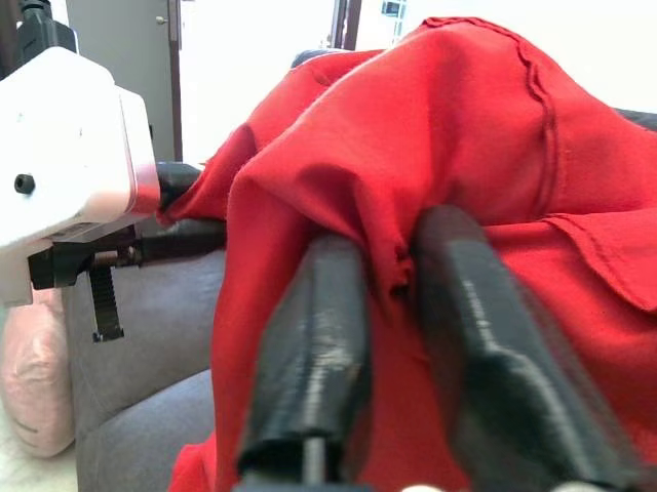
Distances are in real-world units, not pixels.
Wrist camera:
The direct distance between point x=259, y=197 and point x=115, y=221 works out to 5.6 centimetres.
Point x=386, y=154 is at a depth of 8.3 centimetres.
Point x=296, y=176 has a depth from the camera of 7.8 centimetres.
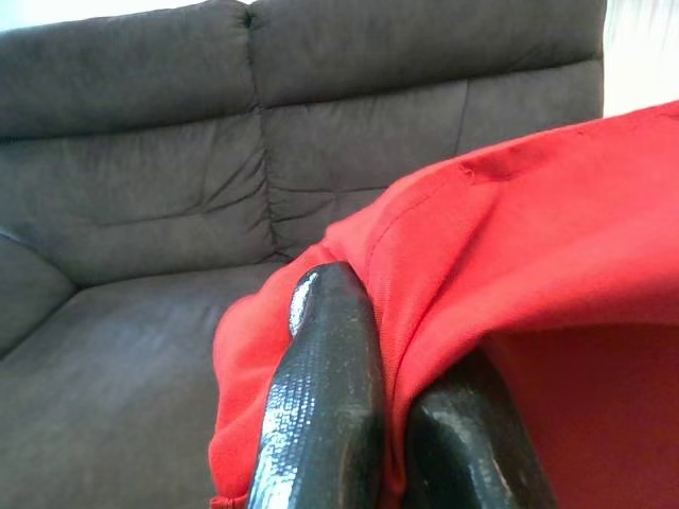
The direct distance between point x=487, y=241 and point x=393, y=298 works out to 2.0 centimetres.
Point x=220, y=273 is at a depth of 86.4 centimetres.
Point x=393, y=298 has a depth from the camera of 6.4 centimetres.
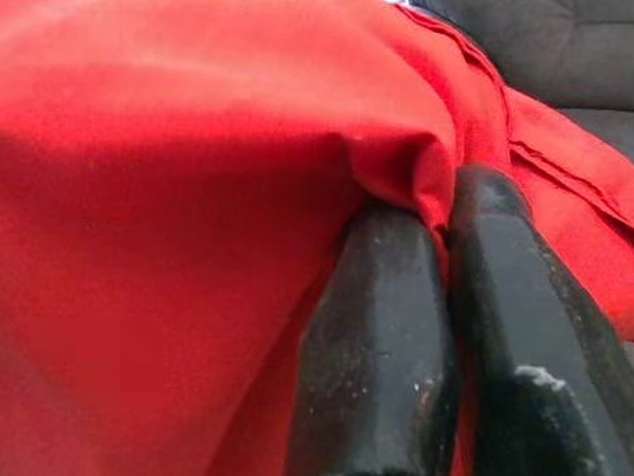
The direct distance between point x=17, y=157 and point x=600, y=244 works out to 11.3 centimetres.
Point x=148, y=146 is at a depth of 8.1 centimetres.
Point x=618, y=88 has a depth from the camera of 75.6 centimetres.
